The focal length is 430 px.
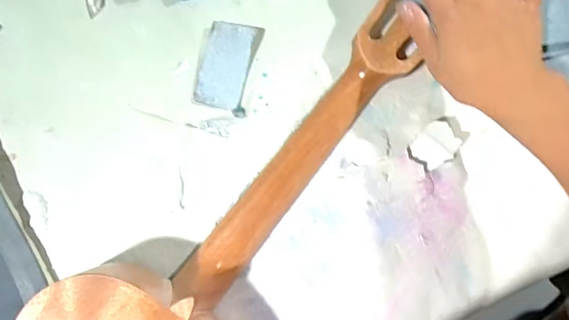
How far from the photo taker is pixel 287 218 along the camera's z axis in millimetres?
385

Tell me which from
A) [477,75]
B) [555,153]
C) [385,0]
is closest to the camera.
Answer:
[555,153]

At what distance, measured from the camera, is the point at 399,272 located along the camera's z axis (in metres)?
0.376

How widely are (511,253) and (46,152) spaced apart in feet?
1.387

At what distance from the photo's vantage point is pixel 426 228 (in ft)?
1.248

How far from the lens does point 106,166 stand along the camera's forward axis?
0.389 m

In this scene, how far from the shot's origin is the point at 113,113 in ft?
1.283

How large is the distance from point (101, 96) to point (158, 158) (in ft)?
0.253

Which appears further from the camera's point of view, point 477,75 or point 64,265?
point 64,265

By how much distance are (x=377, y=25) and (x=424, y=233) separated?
18.6 centimetres

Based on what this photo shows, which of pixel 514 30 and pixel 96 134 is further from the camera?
pixel 96 134

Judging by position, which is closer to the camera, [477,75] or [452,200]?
[477,75]

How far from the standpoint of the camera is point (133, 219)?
38.8 centimetres

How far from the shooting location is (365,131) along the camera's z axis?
39.6cm

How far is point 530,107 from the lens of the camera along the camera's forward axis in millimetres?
303

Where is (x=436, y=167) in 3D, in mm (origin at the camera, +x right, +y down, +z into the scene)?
(137, 7, 388)

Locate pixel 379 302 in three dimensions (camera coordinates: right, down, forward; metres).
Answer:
(0.083, 0.124, 0.375)

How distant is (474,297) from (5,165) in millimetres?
430

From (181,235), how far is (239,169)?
3.06 inches

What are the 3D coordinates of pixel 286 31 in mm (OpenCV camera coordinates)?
(2, -119, 399)

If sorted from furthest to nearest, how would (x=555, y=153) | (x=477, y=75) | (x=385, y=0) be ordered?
(x=385, y=0)
(x=477, y=75)
(x=555, y=153)

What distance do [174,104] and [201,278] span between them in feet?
0.512

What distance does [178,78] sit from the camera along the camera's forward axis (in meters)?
0.392
